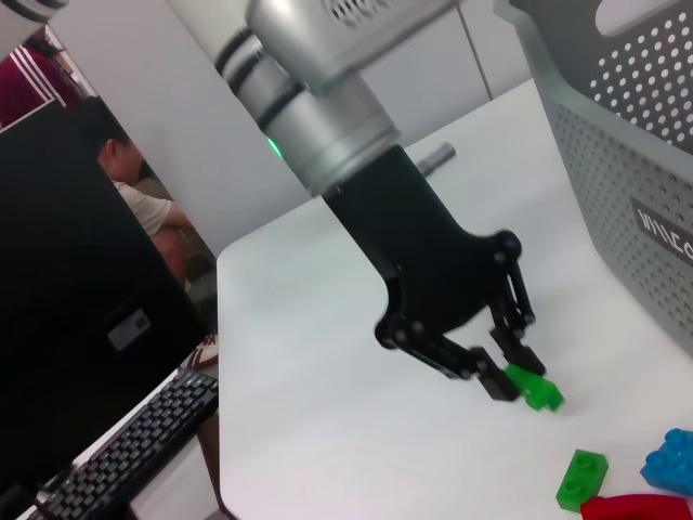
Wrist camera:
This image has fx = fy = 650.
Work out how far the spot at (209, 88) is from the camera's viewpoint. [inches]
About 28.6 in from the camera.
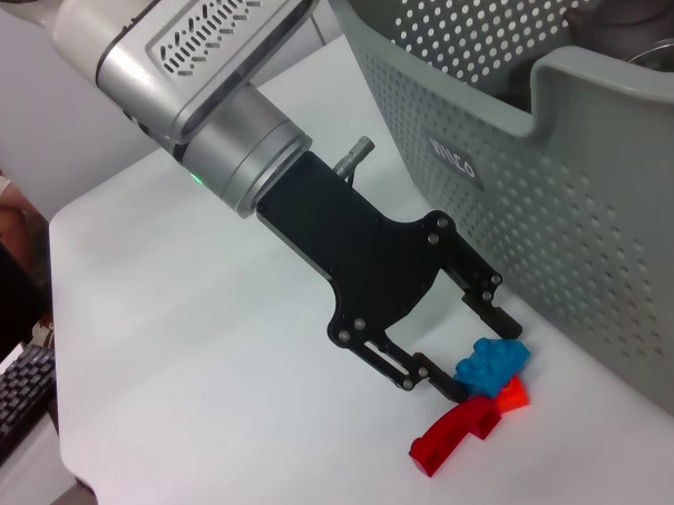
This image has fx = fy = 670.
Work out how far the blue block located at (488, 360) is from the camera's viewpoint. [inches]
About 13.7 in from the camera.
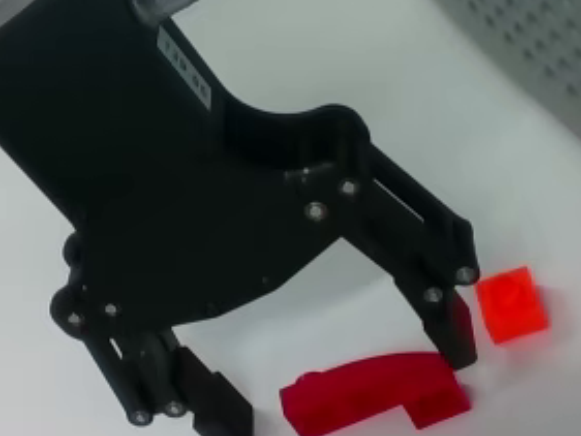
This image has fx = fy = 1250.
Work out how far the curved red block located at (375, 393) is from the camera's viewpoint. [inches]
About 13.0 in from the camera.
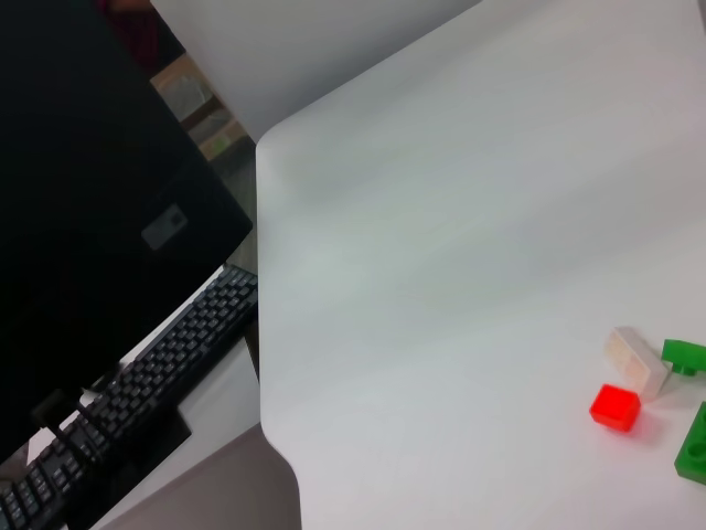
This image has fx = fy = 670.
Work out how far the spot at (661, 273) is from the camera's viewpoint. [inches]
About 13.4 in from the camera.
